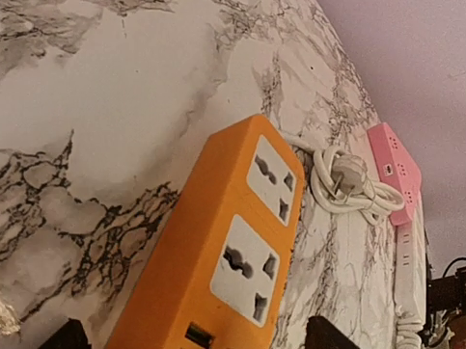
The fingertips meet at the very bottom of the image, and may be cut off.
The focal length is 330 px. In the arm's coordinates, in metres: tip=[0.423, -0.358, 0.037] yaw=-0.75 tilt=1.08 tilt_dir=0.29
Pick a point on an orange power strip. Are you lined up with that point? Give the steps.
Orange power strip: pixel (194, 328)
Where the gripper would land if lowered straight down: (196, 338)
Error right in the picture ≈ -0.003 m
Error up in the picture ≈ 0.004 m
Picture right, in the arm's axes = (cos(yaw), sin(yaw)) = (cos(-0.75), sin(-0.75)) = (0.732, -0.682)
Picture up, in the arm's axes = (-sin(yaw), cos(yaw)) = (0.682, 0.732)
Move = error right × picture right + error up × picture up = -0.003 × (0.732, -0.682) + 0.004 × (0.682, 0.732) = (0.001, 0.005) m
Goal = tip + move = (0.423, -0.358) + (0.001, 0.005) = (0.424, -0.353) m
Distance to move = √(0.001² + 0.005²) = 0.005 m
Lined up (within 0.02 m)? 0.005 < 0.02, so yes
